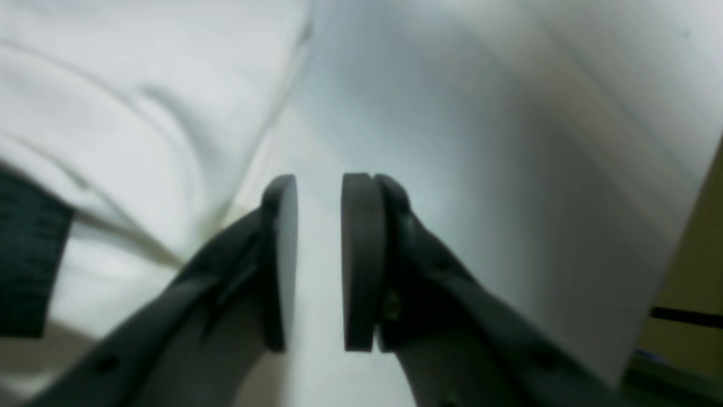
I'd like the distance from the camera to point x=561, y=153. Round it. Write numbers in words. twenty-one centimetres
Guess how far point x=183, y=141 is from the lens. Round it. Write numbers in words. seventeen centimetres
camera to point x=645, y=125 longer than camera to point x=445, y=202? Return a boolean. true
